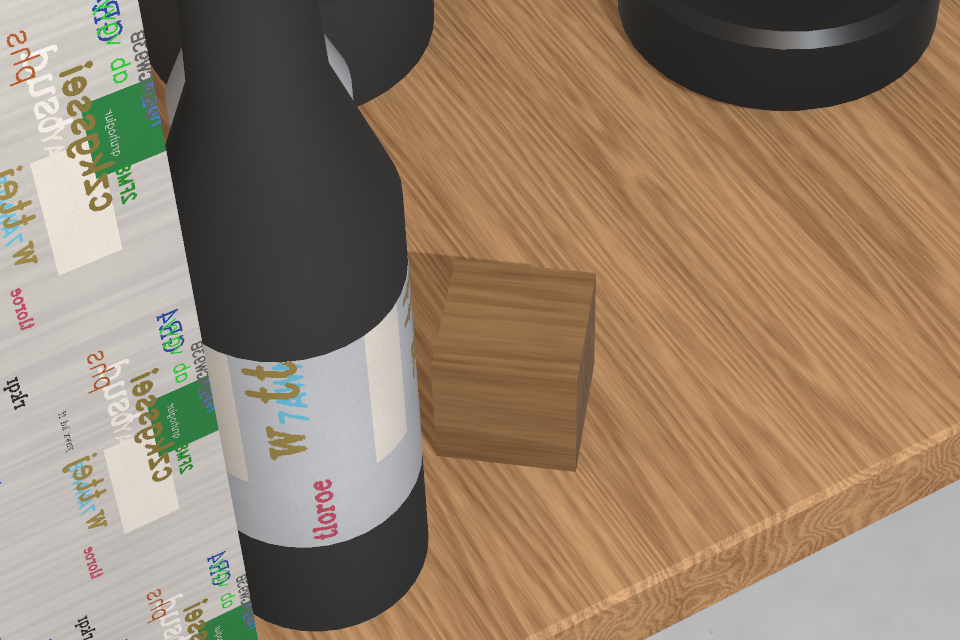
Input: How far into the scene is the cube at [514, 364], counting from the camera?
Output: Approximately 60.6 cm.
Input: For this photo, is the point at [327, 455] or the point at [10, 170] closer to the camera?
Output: The point at [10, 170].
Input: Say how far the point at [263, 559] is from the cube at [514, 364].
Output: Approximately 8.9 cm.
